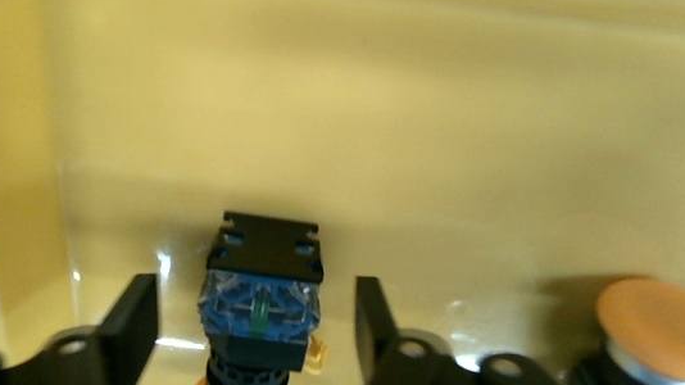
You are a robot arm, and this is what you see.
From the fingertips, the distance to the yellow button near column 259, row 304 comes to 2 centimetres.
